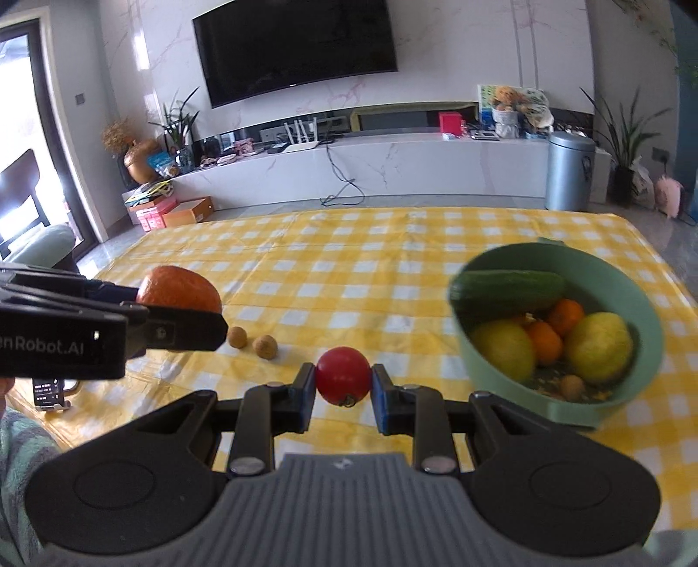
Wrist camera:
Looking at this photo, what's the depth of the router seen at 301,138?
Roughly 1866 mm.
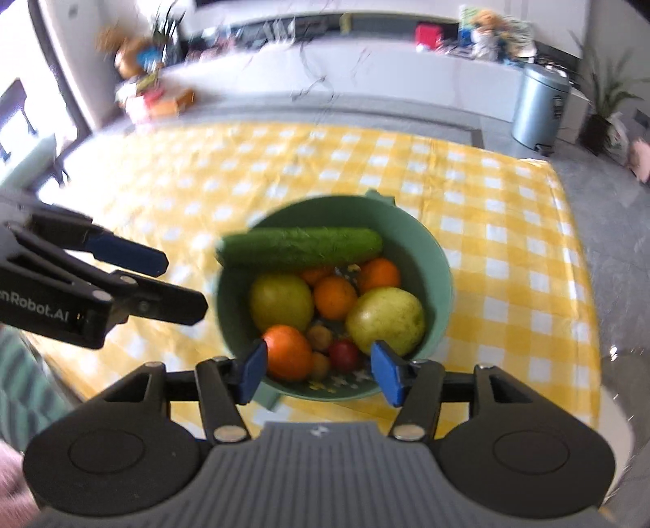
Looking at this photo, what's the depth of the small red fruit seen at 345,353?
Roughly 262 mm.
